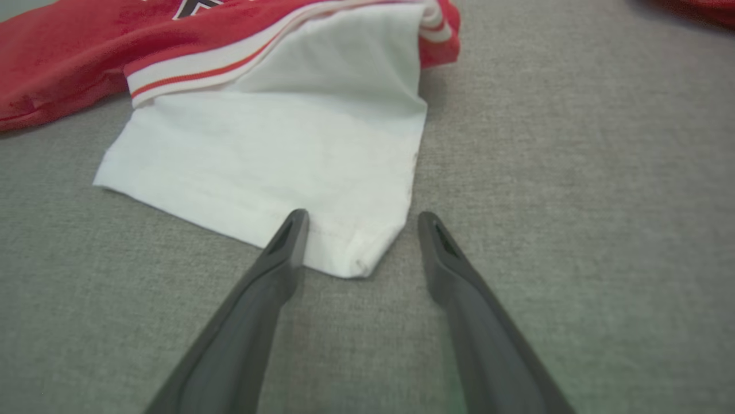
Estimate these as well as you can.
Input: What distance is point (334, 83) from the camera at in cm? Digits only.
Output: 12.0
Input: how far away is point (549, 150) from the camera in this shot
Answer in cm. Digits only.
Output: 10.1
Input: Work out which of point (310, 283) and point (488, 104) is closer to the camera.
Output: point (310, 283)
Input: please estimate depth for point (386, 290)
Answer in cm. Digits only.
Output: 8.5
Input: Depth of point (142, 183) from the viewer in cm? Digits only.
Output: 12.0
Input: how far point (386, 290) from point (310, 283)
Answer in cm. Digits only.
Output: 2.4
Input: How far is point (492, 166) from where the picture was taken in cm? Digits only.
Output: 10.1
